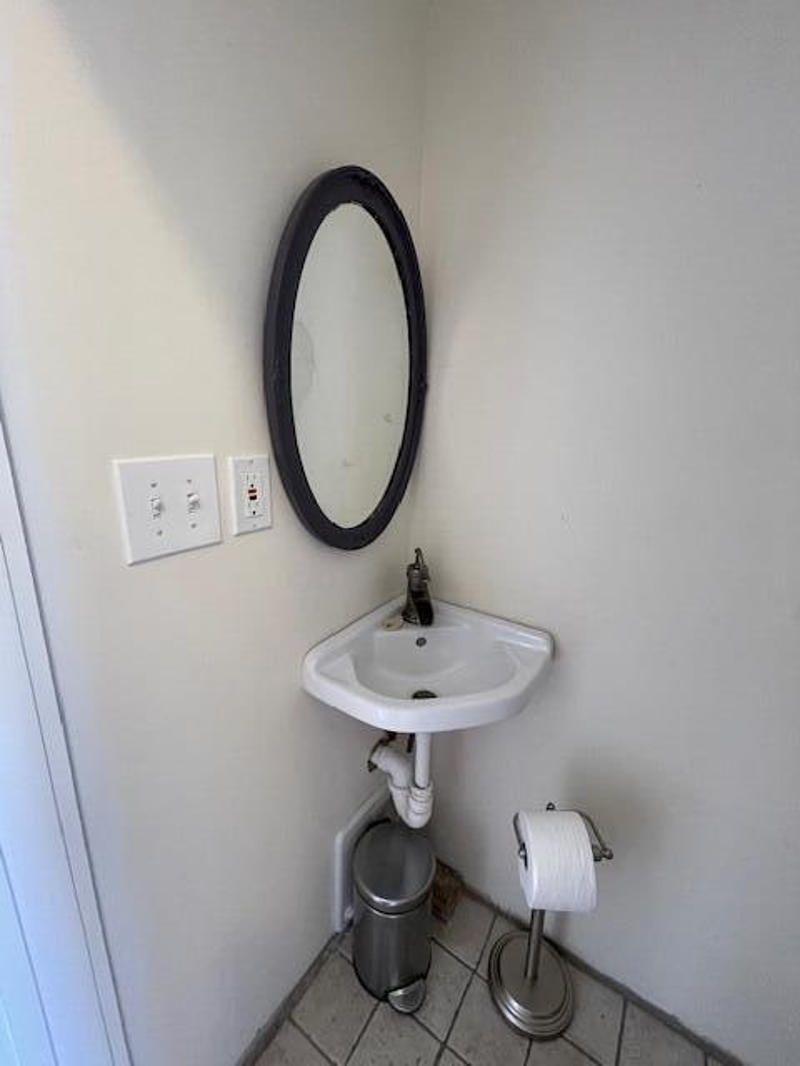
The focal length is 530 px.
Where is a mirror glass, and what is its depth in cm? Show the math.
Pixel: (350, 363)
Edges: (347, 527), (350, 204)
Span in pixels = sqrt((350 - 347)^2 + (527 - 204)^2) = 323 px
Real span ≈ 47.7 cm
Depth = focal length * real span / span in pixels = 530 * 47.7 / 323 = 78.3 cm
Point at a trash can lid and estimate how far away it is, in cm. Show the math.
Pixel: (394, 868)
Edges: (390, 821), (397, 913)
Span in pixels = sqrt((397 - 390)^2 + (913 - 821)^2) = 92 px
Real span ≈ 16.0 cm
Depth = focal length * real span / span in pixels = 530 * 16.0 / 92 = 92.2 cm
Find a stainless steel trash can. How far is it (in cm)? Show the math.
Pixel: (392, 913)
Edges: (392, 823), (395, 1008)
Span in pixels = sqrt((395 - 392)^2 + (1008 - 823)^2) = 185 px
Real span ≈ 31.3 cm
Depth = focal length * real span / span in pixels = 530 * 31.3 / 185 = 89.7 cm
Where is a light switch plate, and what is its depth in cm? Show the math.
Pixel: (167, 505)
Edges: (124, 542), (215, 465)
Span in pixels = sqrt((215 - 124)^2 + (542 - 465)^2) = 119 px
Real span ≈ 13.1 cm
Depth = focal length * real span / span in pixels = 530 * 13.1 / 119 = 58.3 cm
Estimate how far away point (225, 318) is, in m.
0.610
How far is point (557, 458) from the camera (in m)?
0.818
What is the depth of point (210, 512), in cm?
61.7
